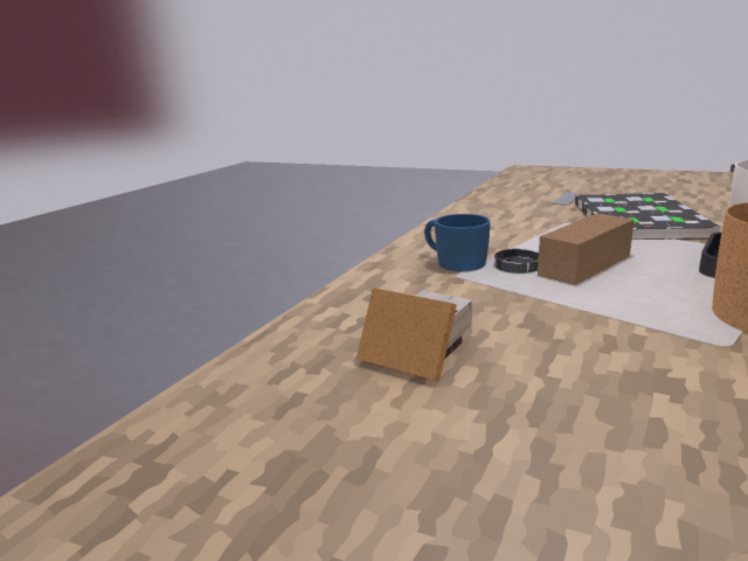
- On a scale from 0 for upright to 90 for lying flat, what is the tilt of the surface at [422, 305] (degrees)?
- 31°
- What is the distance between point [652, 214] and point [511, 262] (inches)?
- 14 inches
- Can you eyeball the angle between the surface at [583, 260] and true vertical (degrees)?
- 0°
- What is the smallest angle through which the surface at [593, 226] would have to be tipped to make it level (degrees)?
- 0°
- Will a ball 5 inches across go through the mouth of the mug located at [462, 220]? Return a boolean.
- false
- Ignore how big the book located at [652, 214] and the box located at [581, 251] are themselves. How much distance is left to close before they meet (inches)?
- 2 inches
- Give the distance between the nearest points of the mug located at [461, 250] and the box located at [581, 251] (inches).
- 3 inches
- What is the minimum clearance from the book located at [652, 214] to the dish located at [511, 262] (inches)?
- 6 inches
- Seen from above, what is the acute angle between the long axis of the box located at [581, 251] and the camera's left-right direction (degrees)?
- 42°
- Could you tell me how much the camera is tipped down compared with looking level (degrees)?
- 21°
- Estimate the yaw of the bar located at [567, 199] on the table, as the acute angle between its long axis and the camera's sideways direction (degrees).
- 59°
